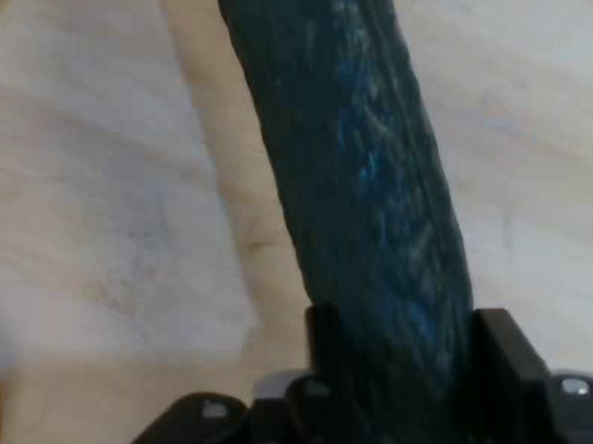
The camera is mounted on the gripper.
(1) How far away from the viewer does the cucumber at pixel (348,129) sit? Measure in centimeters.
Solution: 17.0 cm
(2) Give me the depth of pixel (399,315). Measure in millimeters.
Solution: 169 mm
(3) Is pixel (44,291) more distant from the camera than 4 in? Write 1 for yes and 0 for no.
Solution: 1
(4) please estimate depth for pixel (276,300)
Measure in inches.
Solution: 10.3 in
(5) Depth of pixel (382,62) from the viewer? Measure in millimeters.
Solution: 173 mm
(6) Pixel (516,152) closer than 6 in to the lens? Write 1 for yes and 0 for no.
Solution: 0
